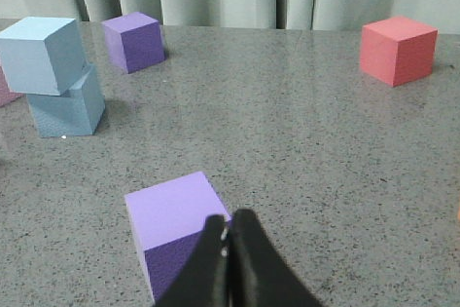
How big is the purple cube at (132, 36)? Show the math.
True size ≈ 7.8 cm
Edge pixels: (127, 15), (142, 69)
Apparent size = √((142 - 127)² + (69 - 15)²) = 56 px
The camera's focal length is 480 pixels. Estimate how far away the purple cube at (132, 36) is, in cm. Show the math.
Depth = focal length · true size / apparent size = 480 · 7.8 / 56 = 66.9 cm
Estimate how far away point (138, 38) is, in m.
0.651
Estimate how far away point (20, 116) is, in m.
0.579
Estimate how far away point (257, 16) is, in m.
0.769
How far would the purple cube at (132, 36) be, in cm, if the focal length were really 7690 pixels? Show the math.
Depth = focal length · true size / apparent size = 7690 · 7.8 / 56 = 1071.1 cm
